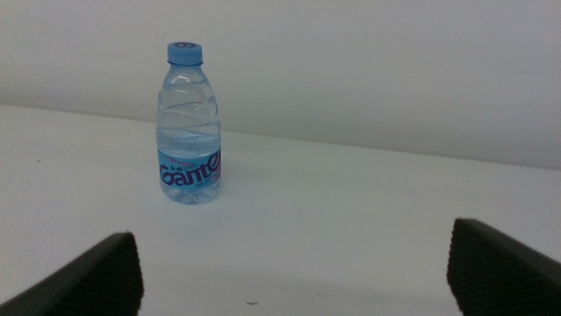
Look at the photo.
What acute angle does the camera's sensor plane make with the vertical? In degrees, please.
28 deg
